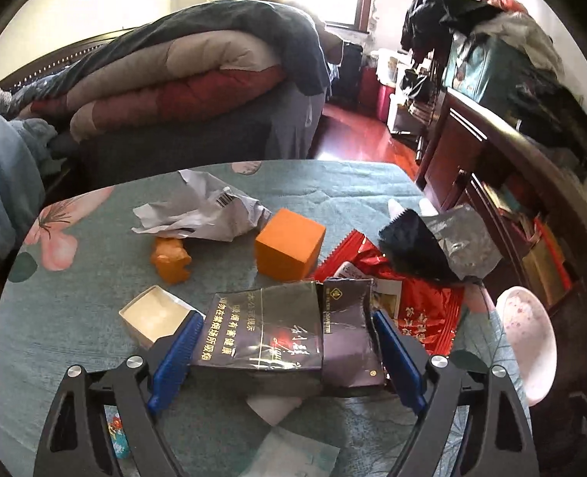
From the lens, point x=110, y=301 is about 137 mm away.
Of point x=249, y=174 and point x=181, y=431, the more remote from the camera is point x=249, y=174.
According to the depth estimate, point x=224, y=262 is 173 mm from the camera.
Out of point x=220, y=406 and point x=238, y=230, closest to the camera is point x=220, y=406.
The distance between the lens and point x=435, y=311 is 133 mm.
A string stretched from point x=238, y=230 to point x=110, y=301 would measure 118 mm.
